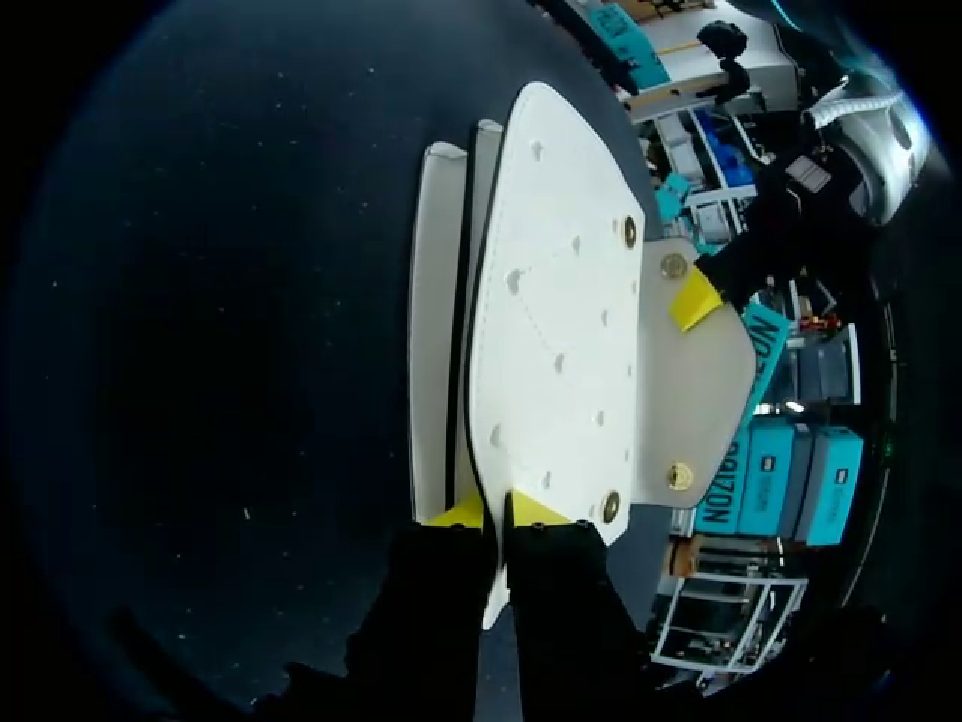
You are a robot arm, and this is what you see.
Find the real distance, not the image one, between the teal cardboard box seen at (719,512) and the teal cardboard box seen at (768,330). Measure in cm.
Roughly 56.8 centimetres.
